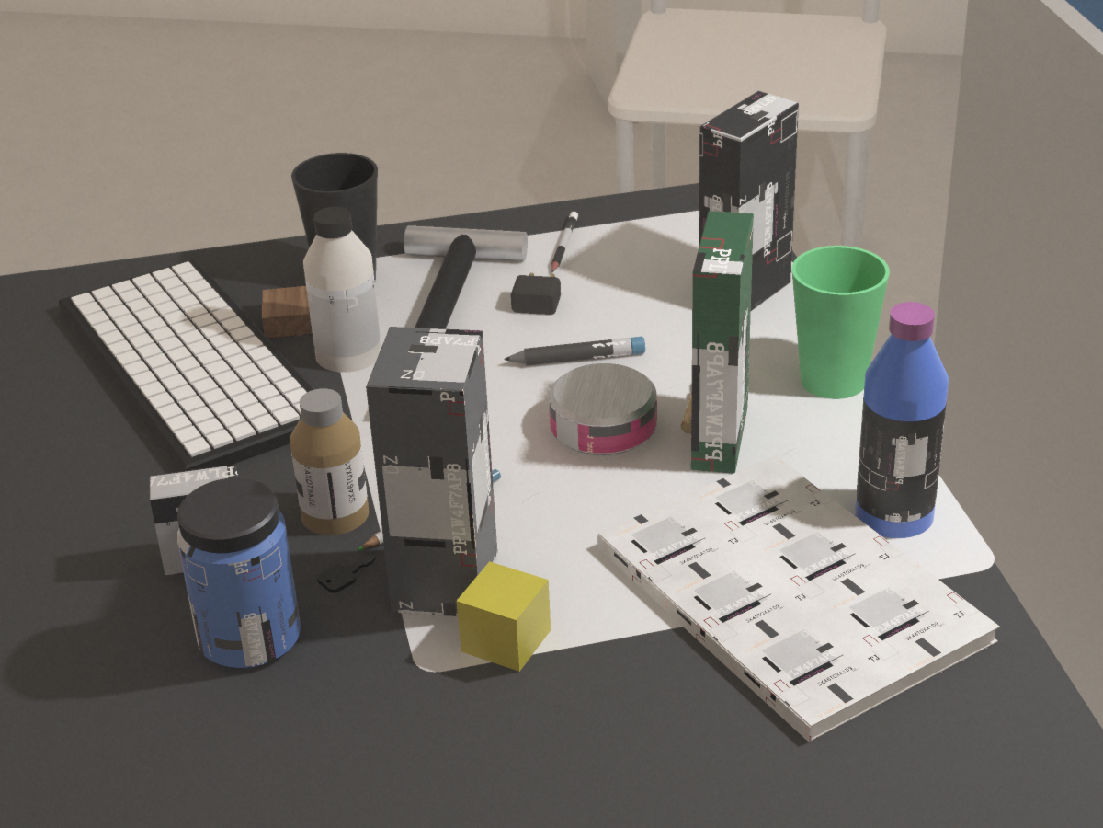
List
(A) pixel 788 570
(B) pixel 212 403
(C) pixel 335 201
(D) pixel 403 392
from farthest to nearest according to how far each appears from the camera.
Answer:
(C) pixel 335 201 → (B) pixel 212 403 → (A) pixel 788 570 → (D) pixel 403 392

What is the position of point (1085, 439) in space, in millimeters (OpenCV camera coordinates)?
(478, 23, 1642)

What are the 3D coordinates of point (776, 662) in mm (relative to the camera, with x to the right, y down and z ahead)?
(148, 164, 1206)

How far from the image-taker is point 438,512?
1.22 m

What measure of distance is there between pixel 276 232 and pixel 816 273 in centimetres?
231.4

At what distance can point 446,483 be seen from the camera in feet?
3.97

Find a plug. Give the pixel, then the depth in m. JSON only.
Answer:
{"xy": [536, 294], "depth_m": 1.587}

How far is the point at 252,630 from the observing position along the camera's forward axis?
3.992 ft

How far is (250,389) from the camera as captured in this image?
4.904 feet

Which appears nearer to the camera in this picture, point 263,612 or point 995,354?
point 263,612

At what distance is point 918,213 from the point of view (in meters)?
3.61

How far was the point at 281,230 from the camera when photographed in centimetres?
365.2

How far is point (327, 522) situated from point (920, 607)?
1.417 ft

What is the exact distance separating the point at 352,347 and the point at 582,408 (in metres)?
0.22

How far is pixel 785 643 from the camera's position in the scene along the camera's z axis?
4.006 ft

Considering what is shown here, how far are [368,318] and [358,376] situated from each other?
0.05 metres

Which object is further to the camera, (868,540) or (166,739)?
(868,540)

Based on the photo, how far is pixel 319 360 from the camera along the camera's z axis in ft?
5.06

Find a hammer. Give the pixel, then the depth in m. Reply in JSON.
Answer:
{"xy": [458, 262], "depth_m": 1.630}
